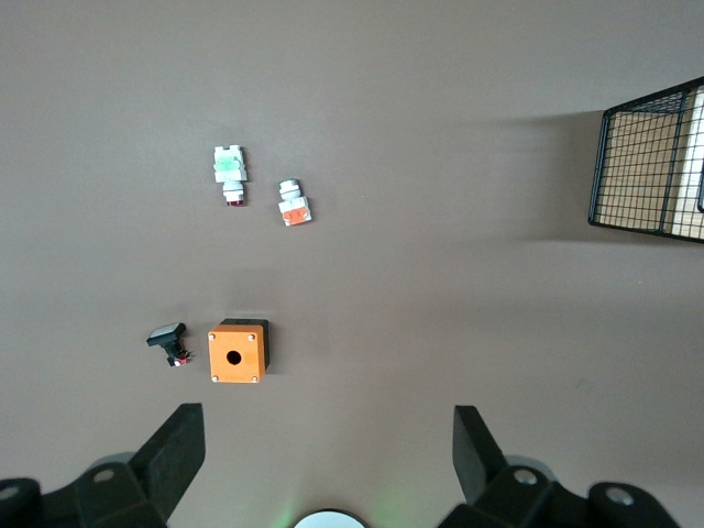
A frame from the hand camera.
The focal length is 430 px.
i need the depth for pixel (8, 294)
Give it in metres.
0.678
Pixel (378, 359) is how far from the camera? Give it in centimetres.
66.5
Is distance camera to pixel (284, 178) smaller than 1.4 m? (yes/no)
Yes.
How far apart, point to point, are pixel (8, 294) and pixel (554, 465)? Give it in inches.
36.4
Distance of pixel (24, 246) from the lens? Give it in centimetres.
66.2
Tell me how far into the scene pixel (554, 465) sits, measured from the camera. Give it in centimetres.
68.5
